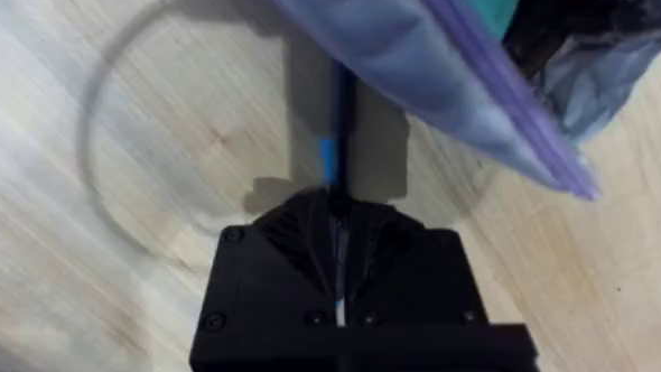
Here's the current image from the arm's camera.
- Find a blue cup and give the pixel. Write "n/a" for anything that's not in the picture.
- n/a
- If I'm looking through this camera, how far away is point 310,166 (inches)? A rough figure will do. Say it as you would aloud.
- eight inches
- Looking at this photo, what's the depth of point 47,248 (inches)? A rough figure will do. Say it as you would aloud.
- eight inches
